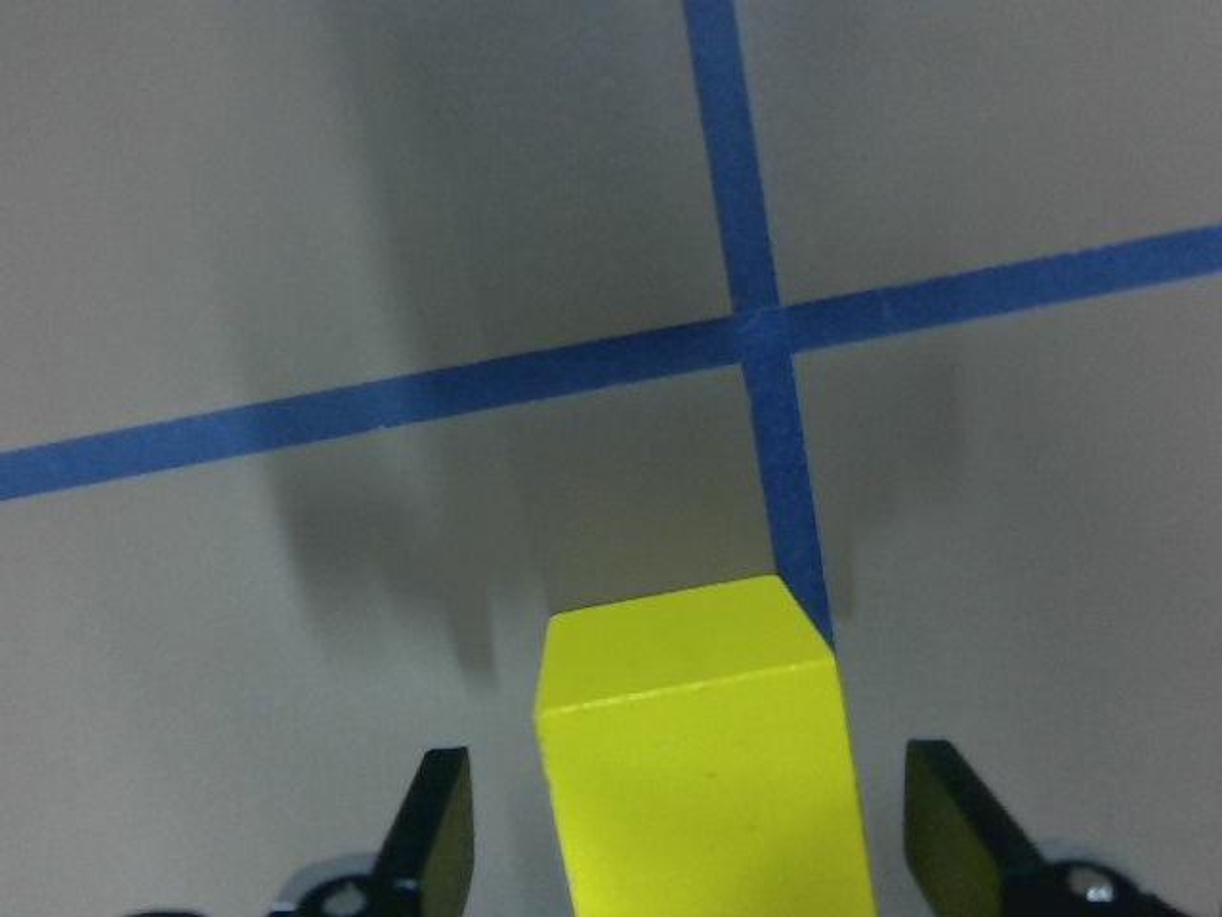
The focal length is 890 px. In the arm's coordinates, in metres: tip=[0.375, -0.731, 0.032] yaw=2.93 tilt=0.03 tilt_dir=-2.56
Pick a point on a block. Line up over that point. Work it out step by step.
Block: at (694, 730)
Where the gripper would land: (684, 779)
Offset right in the picture ≈ 0.000 m
Offset up in the picture ≈ 0.016 m
Picture right, in the arm's axes = (cos(yaw), sin(yaw)) = (cos(2.93), sin(2.93)) = (-0.978, 0.210)
Picture up, in the arm's axes = (-sin(yaw), cos(yaw)) = (-0.210, -0.978)
Move = offset right × picture right + offset up × picture up = 0.000 × (-0.978, 0.210) + 0.016 × (-0.210, -0.978) = (-0.003, -0.016) m
Target = tip + move = (0.375, -0.731) + (-0.003, -0.016) = (0.372, -0.747) m
Distance to move = √((-0.003)² + (-0.016)²) = 0.016 m
Lined up to begin with (within 0.02 m)? 0.016 < 0.02, so yes
